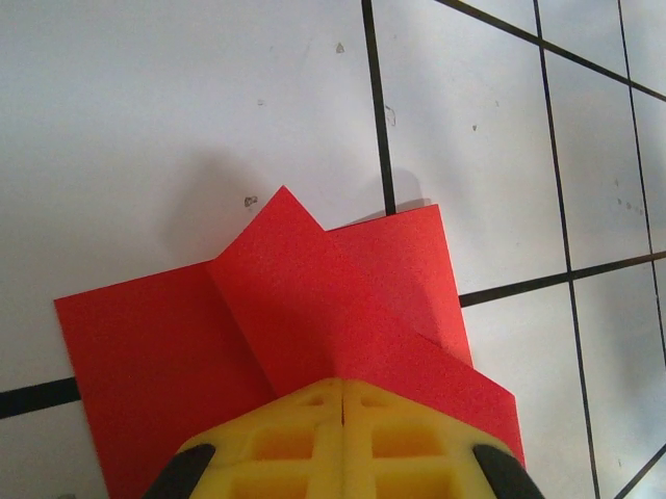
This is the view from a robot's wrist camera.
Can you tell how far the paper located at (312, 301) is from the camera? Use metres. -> 0.088 metres.
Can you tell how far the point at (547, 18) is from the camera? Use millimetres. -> 180 millimetres.
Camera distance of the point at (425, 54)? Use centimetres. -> 12.8 centimetres.
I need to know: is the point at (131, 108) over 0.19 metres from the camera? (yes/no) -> No.
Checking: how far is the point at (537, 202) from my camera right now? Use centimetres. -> 16.0 centimetres.
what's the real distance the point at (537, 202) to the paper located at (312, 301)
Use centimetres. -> 11.5 centimetres.
